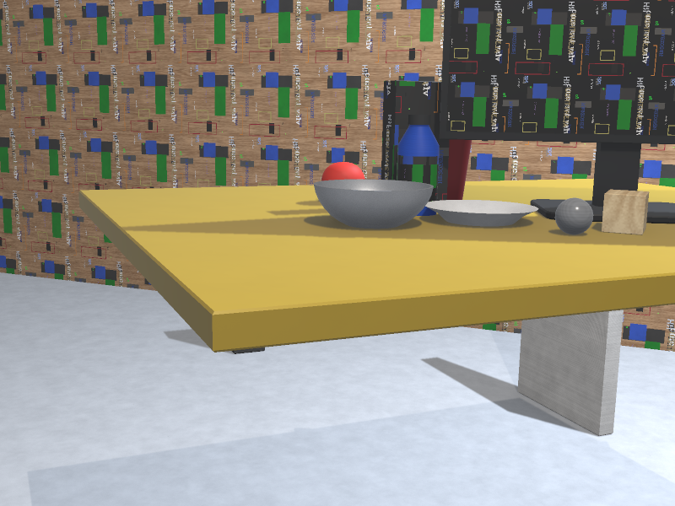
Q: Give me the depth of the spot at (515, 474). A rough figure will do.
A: Around 215 cm
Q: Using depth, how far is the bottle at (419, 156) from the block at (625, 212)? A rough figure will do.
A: Around 27 cm
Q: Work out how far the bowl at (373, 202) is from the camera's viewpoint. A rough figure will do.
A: Around 92 cm
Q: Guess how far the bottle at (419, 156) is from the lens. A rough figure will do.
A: Around 107 cm
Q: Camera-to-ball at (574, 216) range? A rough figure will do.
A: Around 92 cm
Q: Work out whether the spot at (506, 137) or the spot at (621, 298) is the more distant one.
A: The spot at (506, 137)
